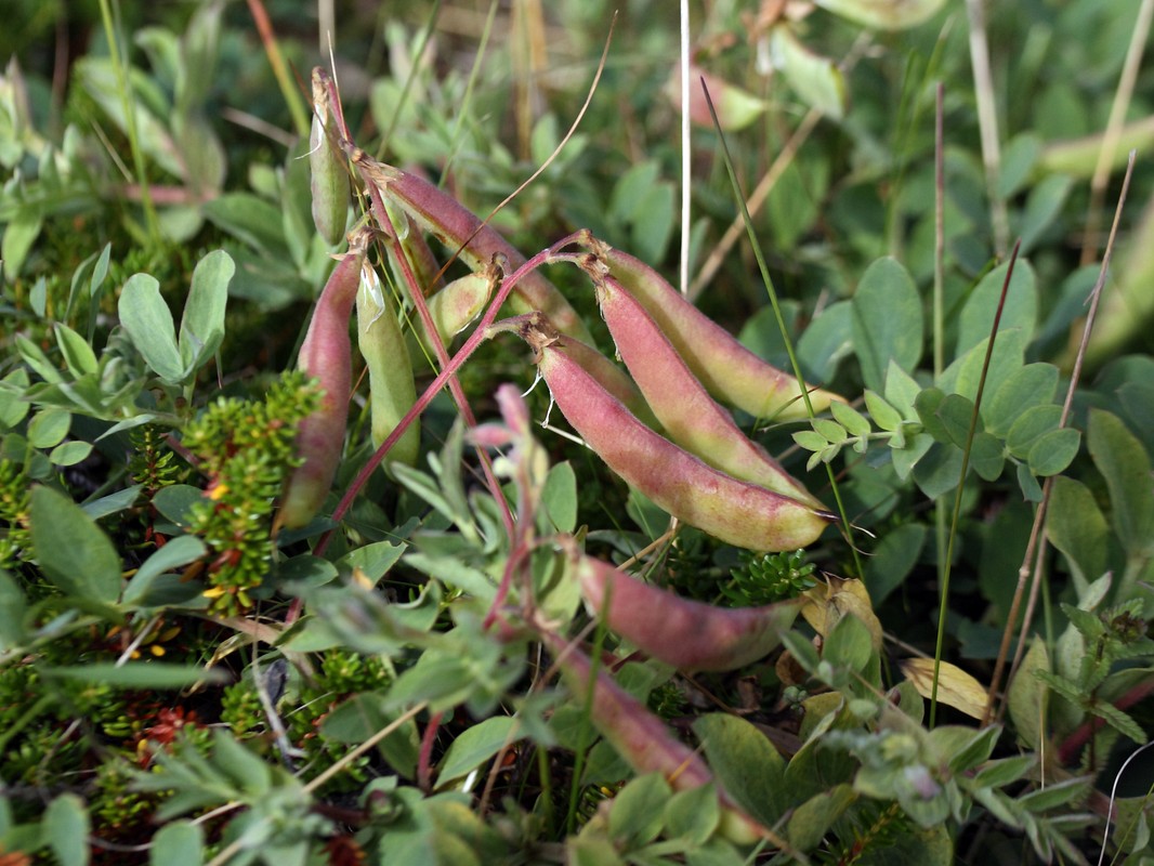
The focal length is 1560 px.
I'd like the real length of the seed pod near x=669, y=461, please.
About 4.6 cm, I think.
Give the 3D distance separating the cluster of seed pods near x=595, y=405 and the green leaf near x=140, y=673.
My estimate is 6.7 cm.
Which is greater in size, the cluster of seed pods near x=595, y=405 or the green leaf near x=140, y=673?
That would be the cluster of seed pods.
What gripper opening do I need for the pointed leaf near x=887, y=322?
Maybe 1.1 cm.
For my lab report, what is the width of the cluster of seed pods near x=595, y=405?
Looks like 6.1 cm.
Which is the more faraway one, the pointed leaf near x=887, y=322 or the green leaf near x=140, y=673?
My answer is the pointed leaf.
